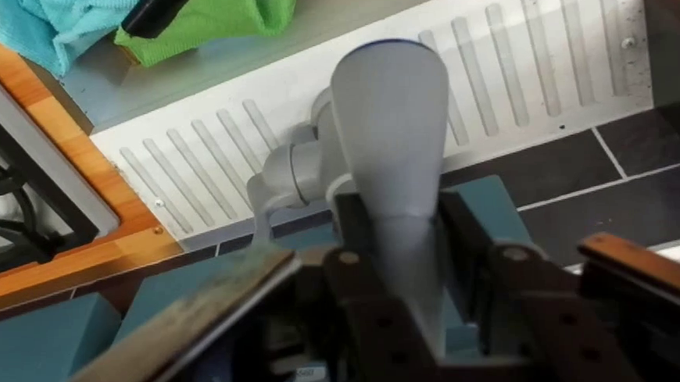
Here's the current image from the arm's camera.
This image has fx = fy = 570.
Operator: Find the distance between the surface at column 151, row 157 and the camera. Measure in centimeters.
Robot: It's about 37.1 centimetres away.
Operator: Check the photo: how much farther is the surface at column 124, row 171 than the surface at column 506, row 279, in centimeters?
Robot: Roughly 26.3 centimetres farther from the camera.
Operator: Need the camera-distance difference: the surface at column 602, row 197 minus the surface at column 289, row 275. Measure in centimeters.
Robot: The surface at column 602, row 197 sits 19.8 centimetres further back.
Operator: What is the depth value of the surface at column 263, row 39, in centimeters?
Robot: Maybe 35.8 centimetres.
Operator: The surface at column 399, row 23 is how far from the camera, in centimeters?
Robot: The surface at column 399, row 23 sits about 31.3 centimetres away.
